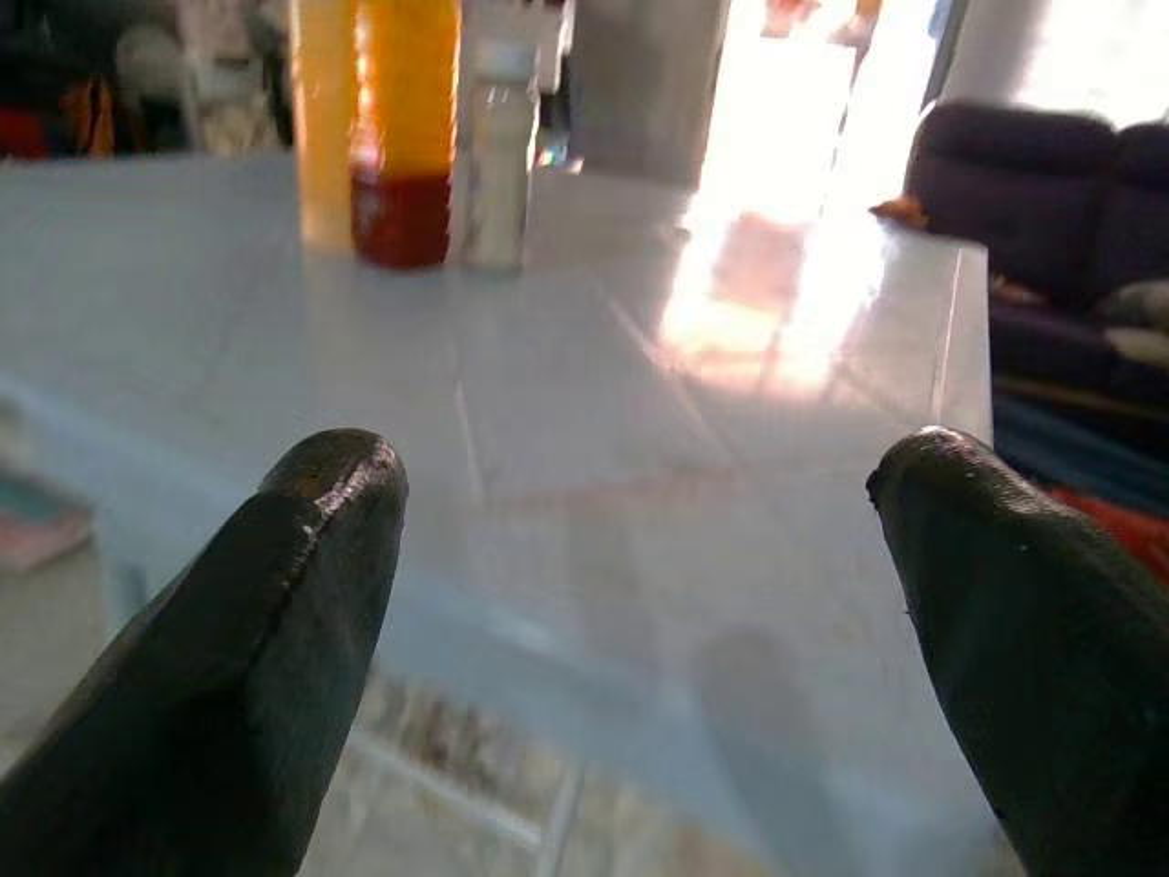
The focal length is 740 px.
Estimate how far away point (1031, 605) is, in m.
0.07
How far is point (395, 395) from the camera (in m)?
0.30
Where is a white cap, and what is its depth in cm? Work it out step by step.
Position in the image: (501, 59)
Edges: (475, 57), (535, 63)
Span in the image = sqrt((535 - 475)**2 + (63 - 57)**2) = 60 px
Actual span ~ 3.7 cm
Distance = focal length * actual span / span in the image = 740 * 3.7 / 60 = 45.6 cm
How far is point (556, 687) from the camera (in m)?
0.19
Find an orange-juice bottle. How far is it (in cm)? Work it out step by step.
Position in the image: (404, 37)
Edges: (353, 132), (454, 135)
Span in the image = sqrt((454 - 353)**2 + (135 - 132)**2) = 101 px
Actual span ~ 5.9 cm
Distance = focal length * actual span / span in the image = 740 * 5.9 / 101 = 43.2 cm
